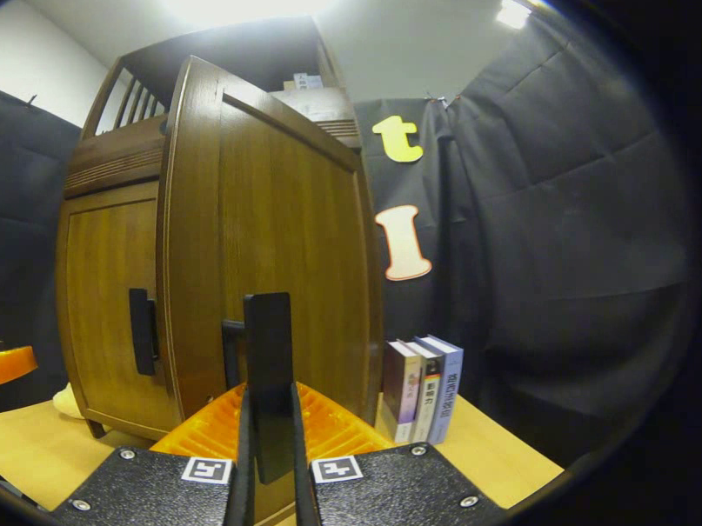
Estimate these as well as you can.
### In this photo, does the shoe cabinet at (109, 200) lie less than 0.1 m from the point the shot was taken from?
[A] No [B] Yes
[A]

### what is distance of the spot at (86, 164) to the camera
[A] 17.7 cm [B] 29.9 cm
[B]

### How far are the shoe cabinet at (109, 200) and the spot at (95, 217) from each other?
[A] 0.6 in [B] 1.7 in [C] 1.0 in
[B]

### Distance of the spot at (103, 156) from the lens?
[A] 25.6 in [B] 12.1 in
[B]

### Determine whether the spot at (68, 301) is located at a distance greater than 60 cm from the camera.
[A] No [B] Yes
[A]

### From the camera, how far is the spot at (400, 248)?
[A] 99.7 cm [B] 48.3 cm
[A]

